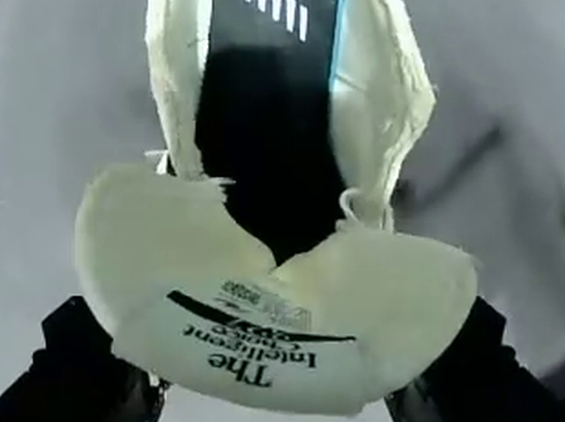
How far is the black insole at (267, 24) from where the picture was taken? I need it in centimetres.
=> 14.8 centimetres.
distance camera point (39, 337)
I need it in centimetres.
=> 24.4 centimetres.
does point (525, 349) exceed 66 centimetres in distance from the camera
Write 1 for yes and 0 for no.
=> 0
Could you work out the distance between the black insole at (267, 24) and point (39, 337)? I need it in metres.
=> 0.271 metres.
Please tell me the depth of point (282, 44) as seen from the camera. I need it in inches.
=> 5.9 inches.
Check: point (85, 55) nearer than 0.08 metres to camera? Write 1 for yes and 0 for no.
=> 0
